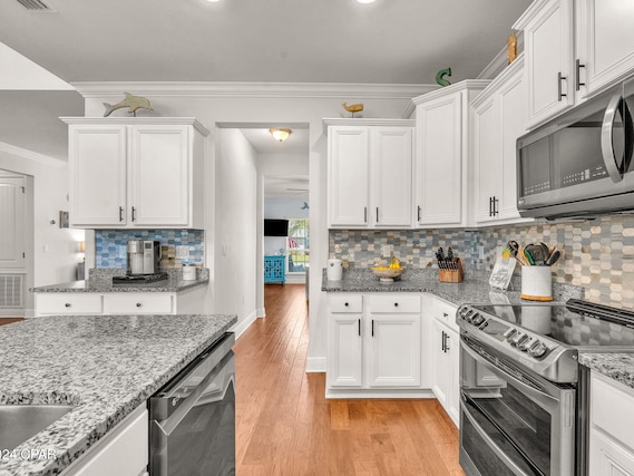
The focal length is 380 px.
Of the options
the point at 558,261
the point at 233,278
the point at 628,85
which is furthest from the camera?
the point at 233,278

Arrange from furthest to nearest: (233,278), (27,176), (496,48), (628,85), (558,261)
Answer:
(27,176)
(233,278)
(496,48)
(558,261)
(628,85)

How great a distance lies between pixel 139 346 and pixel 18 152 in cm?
653

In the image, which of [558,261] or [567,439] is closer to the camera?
[567,439]

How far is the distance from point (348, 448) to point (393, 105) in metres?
2.91

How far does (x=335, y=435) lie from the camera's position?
93.3 inches

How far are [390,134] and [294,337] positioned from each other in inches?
113

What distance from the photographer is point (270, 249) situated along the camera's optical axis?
11819 millimetres

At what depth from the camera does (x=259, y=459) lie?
2124mm

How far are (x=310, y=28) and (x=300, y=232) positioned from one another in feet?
31.7

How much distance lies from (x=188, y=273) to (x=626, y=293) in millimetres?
3142

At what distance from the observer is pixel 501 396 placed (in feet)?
4.85

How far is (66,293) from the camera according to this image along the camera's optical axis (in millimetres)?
2973

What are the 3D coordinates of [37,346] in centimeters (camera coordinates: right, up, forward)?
(-86, -33, 120)

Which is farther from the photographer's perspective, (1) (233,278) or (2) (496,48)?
(1) (233,278)

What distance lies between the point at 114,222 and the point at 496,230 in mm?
3175

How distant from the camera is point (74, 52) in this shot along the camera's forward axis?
3029 mm

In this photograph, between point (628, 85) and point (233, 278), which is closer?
point (628, 85)

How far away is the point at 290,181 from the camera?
788cm

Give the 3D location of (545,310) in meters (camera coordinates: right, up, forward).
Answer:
(1.11, -0.35, 1.80)

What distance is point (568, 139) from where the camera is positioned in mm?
1539

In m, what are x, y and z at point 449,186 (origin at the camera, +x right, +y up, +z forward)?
(1.02, 0.39, 2.86)

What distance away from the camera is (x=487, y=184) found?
2.55 m
